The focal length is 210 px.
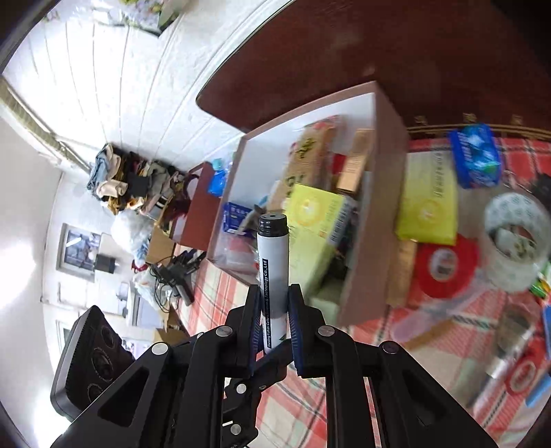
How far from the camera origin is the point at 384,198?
18.3cm

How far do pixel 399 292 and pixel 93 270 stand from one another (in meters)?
2.687

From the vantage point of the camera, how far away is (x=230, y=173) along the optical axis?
0.417 metres

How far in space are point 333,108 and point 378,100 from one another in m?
0.088

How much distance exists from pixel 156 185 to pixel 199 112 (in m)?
0.475

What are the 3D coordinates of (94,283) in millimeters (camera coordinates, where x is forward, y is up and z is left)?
(1732, -565, 2041)

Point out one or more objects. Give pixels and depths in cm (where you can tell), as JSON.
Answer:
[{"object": "patterned tape roll", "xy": [517, 237]}, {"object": "red tape roll", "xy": [444, 265], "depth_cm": 16.6}, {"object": "yellow pack", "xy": [427, 206], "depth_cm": 18.2}, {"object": "blue pack", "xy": [477, 155]}, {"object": "yellow carton", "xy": [317, 220], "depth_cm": 20.4}, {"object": "clear case", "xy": [434, 313]}]

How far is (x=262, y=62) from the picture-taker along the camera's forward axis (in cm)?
20.5

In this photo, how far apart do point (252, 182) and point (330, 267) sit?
29.7 centimetres

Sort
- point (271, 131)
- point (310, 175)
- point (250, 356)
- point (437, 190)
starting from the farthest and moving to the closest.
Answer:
point (271, 131) > point (310, 175) > point (437, 190) > point (250, 356)

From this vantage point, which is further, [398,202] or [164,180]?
[164,180]

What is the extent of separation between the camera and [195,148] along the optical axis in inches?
22.77

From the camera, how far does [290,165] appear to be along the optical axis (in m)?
0.299

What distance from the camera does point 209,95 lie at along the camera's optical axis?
0.298 meters

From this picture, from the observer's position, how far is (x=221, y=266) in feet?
1.154

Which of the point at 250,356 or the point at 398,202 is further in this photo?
the point at 398,202

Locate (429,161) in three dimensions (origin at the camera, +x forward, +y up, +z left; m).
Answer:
(0.196, 0.090, -0.192)

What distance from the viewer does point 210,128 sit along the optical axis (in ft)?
1.458
